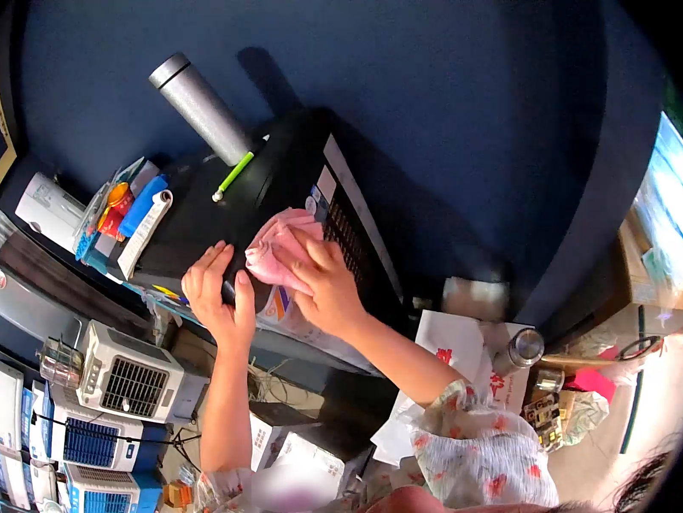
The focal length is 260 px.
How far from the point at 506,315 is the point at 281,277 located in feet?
2.378

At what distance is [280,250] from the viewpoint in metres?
0.292

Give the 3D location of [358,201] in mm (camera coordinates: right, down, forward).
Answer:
(37, -118, 556)

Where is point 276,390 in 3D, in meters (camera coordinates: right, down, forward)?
(-0.405, 0.865, 1.497)

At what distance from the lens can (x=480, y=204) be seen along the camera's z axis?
579 mm

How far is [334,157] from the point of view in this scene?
46.5 centimetres

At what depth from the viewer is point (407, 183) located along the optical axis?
0.574 metres

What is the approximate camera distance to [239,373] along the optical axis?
273 mm

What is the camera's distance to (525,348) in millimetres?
405

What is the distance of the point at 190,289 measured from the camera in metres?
0.259

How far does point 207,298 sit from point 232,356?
0.077 m

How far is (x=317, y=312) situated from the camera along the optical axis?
29.7 centimetres

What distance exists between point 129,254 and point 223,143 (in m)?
0.311

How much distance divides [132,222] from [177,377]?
1.409m

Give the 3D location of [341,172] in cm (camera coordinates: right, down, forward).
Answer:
(0.2, -16.2, 49.2)

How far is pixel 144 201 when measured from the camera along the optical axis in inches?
18.80

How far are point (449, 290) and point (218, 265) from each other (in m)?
0.769
